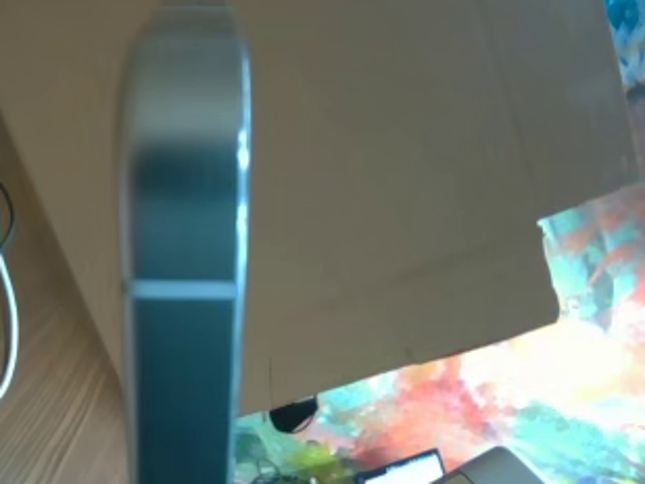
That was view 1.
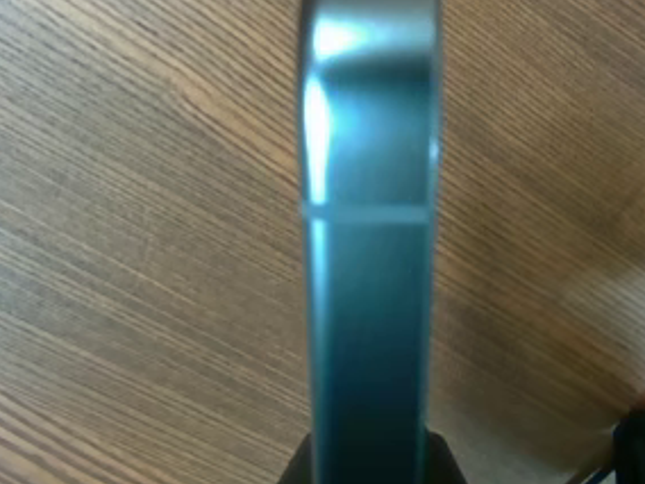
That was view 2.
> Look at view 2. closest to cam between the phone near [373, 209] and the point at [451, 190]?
the phone near [373, 209]
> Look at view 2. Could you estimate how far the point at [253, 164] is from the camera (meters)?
0.26 meters
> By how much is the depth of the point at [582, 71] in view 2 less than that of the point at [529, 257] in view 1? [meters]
0.77 meters
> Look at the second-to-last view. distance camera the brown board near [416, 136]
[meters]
0.97 meters
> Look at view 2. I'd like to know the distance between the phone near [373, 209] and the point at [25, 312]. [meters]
0.24 meters
